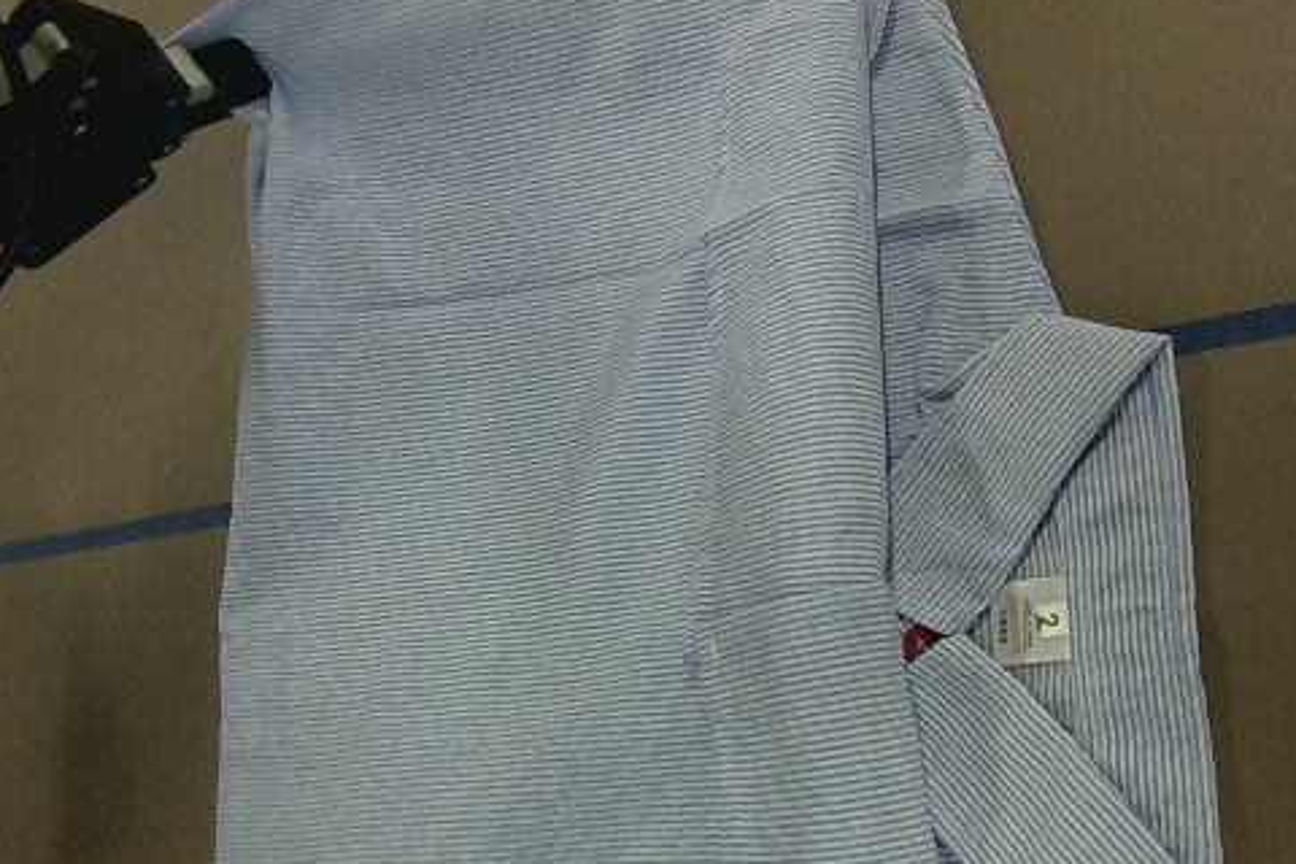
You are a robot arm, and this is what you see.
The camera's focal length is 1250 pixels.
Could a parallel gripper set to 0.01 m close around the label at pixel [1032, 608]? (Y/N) N.
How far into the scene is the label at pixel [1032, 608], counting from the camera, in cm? Somewhere near 37.0 cm.
